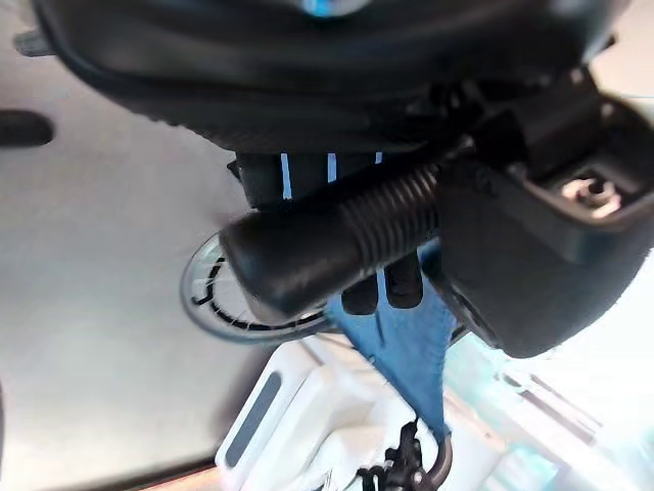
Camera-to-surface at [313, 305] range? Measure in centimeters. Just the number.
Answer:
7.9
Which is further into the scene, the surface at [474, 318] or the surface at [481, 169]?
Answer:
surface at [474, 318]
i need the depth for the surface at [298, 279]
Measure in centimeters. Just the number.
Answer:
7.1
